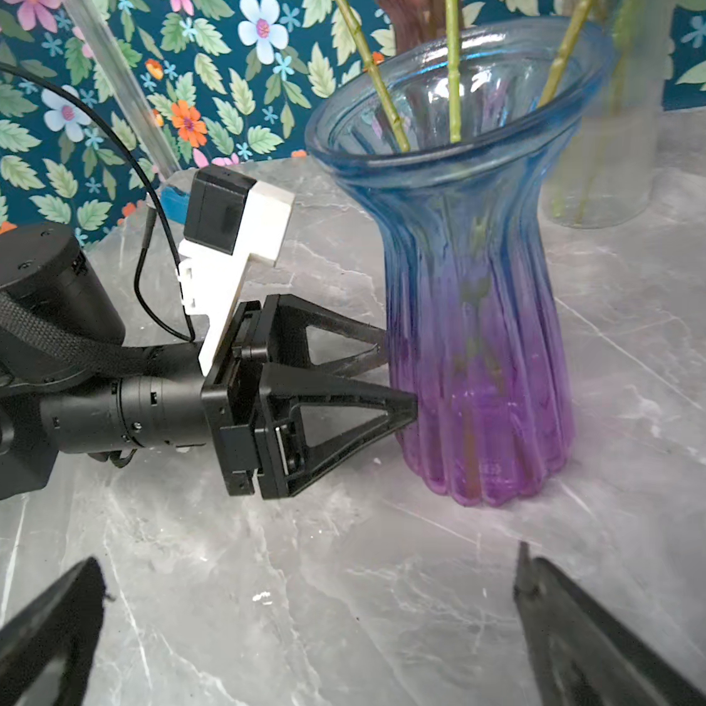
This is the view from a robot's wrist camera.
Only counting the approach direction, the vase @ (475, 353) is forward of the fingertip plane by 0.114 meters.
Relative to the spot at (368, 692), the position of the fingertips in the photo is higher.
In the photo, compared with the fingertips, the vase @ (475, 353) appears higher.
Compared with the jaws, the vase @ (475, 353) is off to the right.
